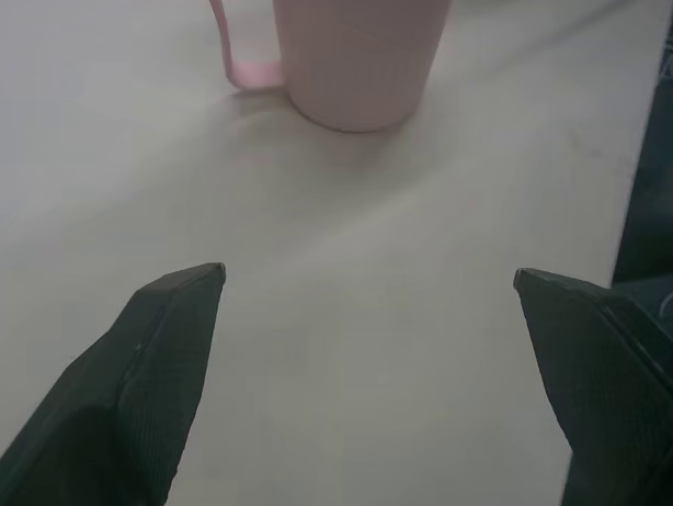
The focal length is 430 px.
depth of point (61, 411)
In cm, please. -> about 5.5 centimeters
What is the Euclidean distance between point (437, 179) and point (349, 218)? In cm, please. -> about 4.7 centimeters
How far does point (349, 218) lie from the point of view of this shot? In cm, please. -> about 19.3 centimeters
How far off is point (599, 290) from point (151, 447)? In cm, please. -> about 7.9 centimeters
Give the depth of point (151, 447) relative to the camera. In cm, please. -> about 6.3 centimeters
